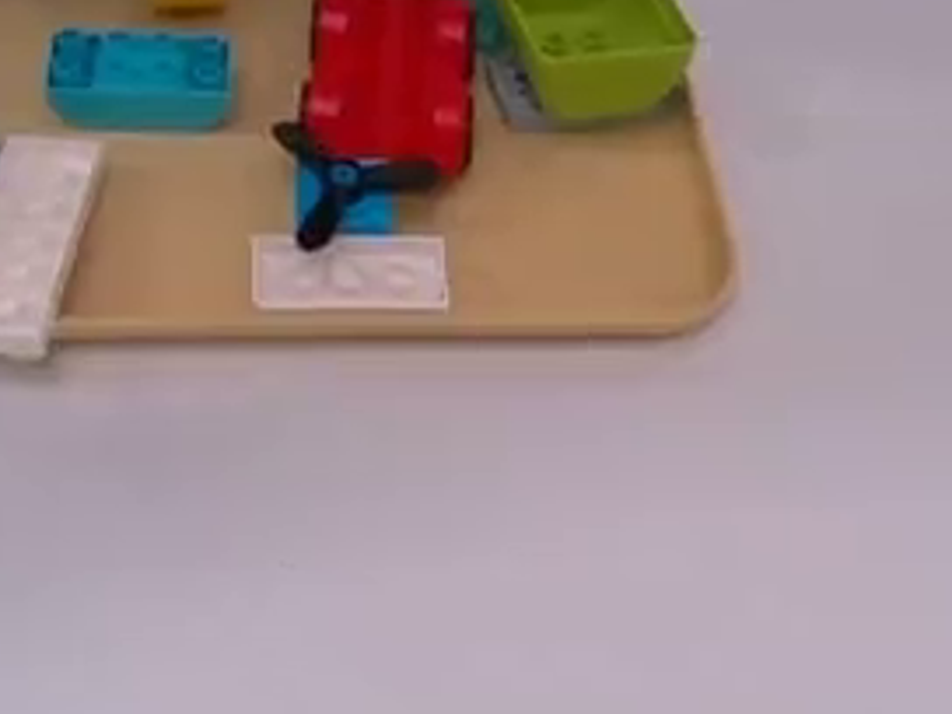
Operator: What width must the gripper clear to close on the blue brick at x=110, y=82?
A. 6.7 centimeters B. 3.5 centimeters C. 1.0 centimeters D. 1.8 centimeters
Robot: B
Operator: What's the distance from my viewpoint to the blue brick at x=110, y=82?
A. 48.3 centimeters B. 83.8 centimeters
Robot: A
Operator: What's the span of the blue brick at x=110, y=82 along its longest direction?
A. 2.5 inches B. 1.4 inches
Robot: A
